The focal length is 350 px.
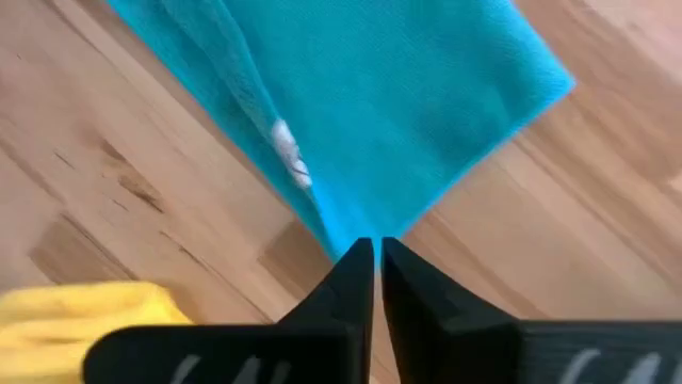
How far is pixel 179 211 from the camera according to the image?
0.187 meters

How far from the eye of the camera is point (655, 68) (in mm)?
152

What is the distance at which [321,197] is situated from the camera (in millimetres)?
174

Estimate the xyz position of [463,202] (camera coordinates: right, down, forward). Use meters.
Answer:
(0.056, 0.004, 0.167)

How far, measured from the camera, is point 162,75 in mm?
182

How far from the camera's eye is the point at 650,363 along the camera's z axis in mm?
37

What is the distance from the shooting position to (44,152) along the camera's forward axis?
0.195m

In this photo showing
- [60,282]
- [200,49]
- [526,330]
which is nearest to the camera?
[526,330]

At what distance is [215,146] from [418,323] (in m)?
0.149

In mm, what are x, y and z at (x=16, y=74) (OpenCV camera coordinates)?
(-187, -67, 193)

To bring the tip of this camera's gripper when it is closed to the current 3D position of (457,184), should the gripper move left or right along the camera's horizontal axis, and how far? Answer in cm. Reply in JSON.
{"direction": "right", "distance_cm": 4.2}

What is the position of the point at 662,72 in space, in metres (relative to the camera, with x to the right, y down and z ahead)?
(0.139, -0.054, 0.151)

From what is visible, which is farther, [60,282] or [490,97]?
[60,282]

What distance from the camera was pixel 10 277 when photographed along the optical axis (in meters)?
0.204

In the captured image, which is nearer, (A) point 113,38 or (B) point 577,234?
(B) point 577,234

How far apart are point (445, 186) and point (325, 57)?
8.6 cm

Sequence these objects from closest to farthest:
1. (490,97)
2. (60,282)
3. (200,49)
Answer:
(490,97) < (200,49) < (60,282)

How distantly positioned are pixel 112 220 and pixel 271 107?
4.41 inches

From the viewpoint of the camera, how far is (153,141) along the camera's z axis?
185 mm

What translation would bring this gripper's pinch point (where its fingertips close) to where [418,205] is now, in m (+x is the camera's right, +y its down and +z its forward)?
(0.024, -0.013, 0.061)

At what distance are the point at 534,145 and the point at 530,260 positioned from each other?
0.055m

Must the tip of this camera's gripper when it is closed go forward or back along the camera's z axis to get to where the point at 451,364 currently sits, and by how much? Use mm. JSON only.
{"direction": "back", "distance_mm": 56}

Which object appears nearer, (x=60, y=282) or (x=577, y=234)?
(x=577, y=234)

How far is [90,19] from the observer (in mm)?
185

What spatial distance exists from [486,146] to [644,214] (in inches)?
3.06

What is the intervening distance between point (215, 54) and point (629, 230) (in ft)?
0.714

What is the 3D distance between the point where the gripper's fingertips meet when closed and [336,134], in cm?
8.0
